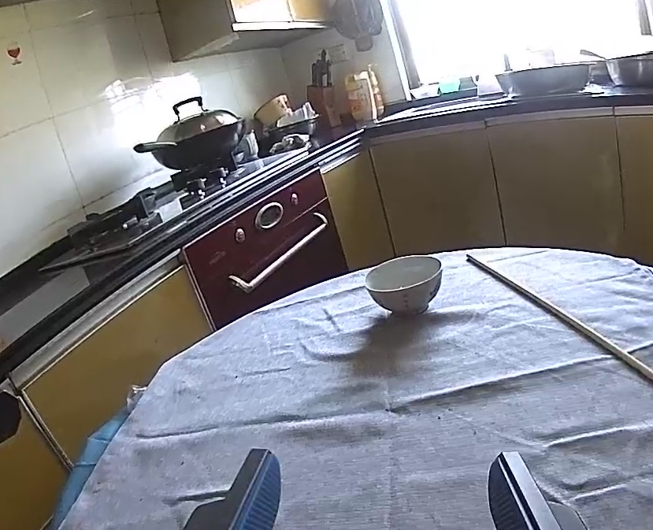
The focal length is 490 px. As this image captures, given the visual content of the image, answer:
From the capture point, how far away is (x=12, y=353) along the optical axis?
0.599 meters

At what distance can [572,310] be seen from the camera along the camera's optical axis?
56.2 cm

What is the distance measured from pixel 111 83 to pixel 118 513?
1394mm

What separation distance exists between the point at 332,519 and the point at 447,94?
6.559ft

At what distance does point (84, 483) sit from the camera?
0.515m

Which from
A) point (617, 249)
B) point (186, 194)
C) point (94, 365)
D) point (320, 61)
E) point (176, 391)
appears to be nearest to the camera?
point (176, 391)

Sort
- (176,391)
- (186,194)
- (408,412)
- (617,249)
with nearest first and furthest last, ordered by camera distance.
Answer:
(408,412)
(176,391)
(186,194)
(617,249)

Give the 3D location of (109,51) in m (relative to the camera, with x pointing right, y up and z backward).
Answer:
(-0.740, 0.735, -1.408)

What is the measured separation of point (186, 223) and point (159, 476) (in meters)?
0.560

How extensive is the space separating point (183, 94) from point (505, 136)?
45.88 inches

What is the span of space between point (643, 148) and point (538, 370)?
118.6 cm

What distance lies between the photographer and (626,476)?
0.313 m

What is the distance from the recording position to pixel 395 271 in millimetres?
724

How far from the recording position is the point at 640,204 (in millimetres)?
1318

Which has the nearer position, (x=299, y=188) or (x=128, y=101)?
(x=299, y=188)

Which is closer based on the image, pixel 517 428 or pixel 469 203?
pixel 517 428

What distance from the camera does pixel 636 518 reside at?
0.892ft

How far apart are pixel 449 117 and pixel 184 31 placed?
39.26 inches

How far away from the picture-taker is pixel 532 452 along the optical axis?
378mm

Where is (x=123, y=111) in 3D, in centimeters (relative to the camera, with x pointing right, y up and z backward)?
(-68.1, 52.6, -146.7)

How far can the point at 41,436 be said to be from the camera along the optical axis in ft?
2.042

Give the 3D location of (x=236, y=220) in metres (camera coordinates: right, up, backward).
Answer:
(-0.201, 0.101, -1.072)

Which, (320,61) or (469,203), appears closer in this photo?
(469,203)
